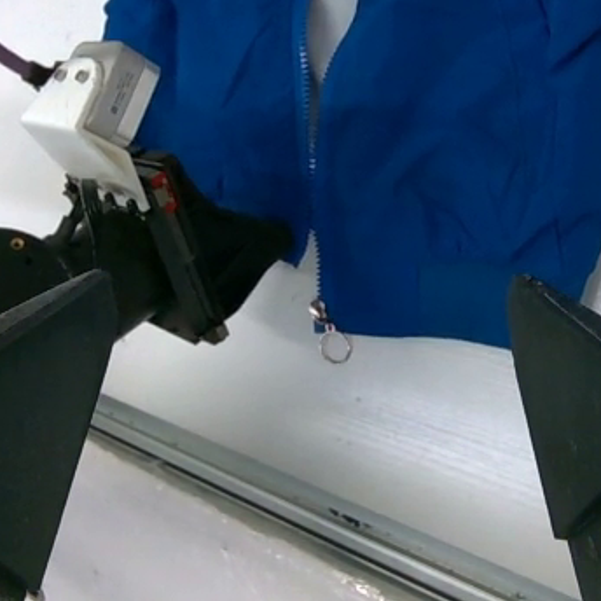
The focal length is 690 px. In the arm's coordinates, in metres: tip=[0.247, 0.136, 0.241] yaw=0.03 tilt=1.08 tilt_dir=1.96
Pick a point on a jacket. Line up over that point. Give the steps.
Jacket: pixel (477, 102)
Spot straight below the gripper: (582, 278)
Gap right in the image: about -0.039 m
Gap up in the image: about 0.086 m
Image right, in the arm's axes = (cos(yaw), sin(yaw)) = (cos(0.03), sin(0.03)) = (1.000, 0.030)
Image up, in the arm's axes = (-sin(yaw), cos(yaw)) = (-0.030, 1.000)
Move = gap right * image right + gap up * image up = -0.039 * (1.000, 0.030) + 0.086 * (-0.030, 1.000) = (-0.042, 0.085) m
Goal = tip + move = (0.247, 0.136) + (-0.042, 0.085) = (0.205, 0.221) m
Length of the move = sqrt((-0.042)^2 + 0.085^2) = 0.095 m
Lined up before the move (within 0.02 m)? 0.095 >= 0.02, so no
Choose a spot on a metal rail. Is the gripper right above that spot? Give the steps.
Metal rail: pixel (338, 512)
Spot straight below the gripper: (582, 278)
Gap right in the image: about -0.144 m
Gap up in the image: about -0.139 m
Image right, in the arm's axes = (cos(yaw), sin(yaw)) = (cos(0.03), sin(0.03)) = (1.000, 0.030)
Image up, in the arm's axes = (-sin(yaw), cos(yaw)) = (-0.030, 1.000)
Move = gap right * image right + gap up * image up = -0.144 * (1.000, 0.030) + (-0.139) * (-0.030, 1.000) = (-0.140, -0.143) m
Goal = tip + move = (0.247, 0.136) + (-0.140, -0.143) = (0.107, -0.007) m
Length of the move = sqrt((-0.140)^2 + (-0.143)^2) = 0.200 m
Lined up (within 0.02 m)? 0.200 >= 0.02, so no
